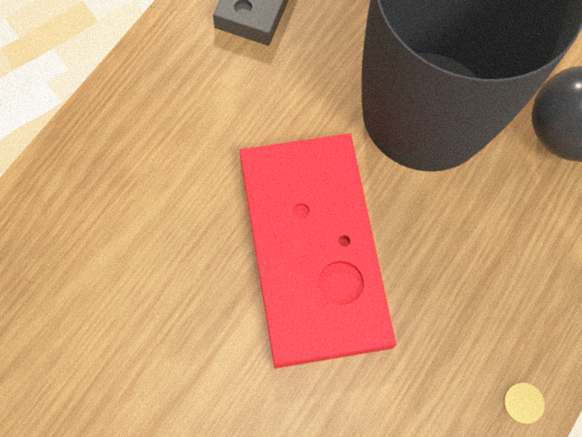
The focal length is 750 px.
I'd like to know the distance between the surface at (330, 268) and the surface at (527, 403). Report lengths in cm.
~13.3 centimetres
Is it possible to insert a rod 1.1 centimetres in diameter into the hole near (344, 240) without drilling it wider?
no
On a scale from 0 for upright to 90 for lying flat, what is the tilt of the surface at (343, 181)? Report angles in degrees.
~90°
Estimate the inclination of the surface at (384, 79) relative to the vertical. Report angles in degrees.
~2°
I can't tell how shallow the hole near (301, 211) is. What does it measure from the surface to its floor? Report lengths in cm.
~0.4 centimetres
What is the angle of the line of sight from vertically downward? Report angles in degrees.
~19°
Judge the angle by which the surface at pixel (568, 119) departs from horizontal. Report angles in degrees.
~49°
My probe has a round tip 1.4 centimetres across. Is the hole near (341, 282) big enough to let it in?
yes
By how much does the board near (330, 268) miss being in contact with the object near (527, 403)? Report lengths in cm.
~6.7 centimetres
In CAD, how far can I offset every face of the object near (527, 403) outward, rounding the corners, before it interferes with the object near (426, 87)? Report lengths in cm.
~13.1 centimetres
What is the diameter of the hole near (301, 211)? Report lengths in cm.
~1.0 centimetres
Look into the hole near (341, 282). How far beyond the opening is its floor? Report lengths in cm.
~0.5 centimetres
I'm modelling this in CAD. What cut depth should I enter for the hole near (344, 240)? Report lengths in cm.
~0.8 centimetres
